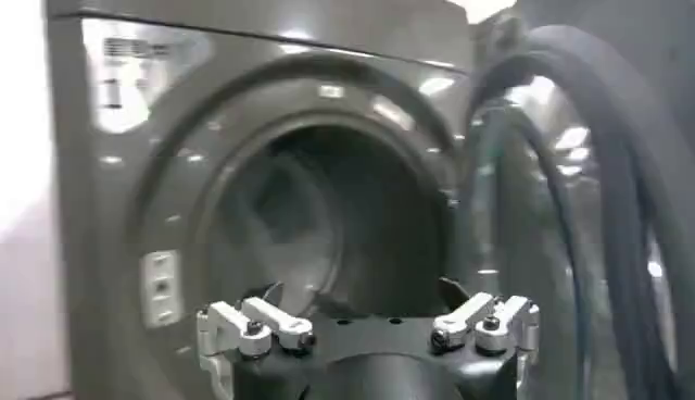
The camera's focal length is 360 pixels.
> Compute the depth of pixel (30, 375) in camera coordinates. Answer in centimetres.
93.8 centimetres
> Compute the depth of pixel (54, 77) in camera coordinates. Answer in centimetres.
38.5 centimetres
> Compute the depth of pixel (134, 122) in camera coordinates. Answer in centimetres.
40.3 centimetres
> Compute the depth of pixel (50, 237) in camera coordinates. Answer in centimetres.
95.7 centimetres
> Compute the depth of pixel (39, 338) in camera coordinates. Answer in centimetres.
94.8 centimetres
> Compute the depth of pixel (250, 101) in camera coordinates. Answer in centimetres.
47.1 centimetres
> Where along the depth axis is pixel (91, 304), counting from the camera? Answer in centimetres.
38.4 centimetres
> need distance pixel (39, 338) to pixel (250, 101)
Answer in centimetres.
97.3 centimetres
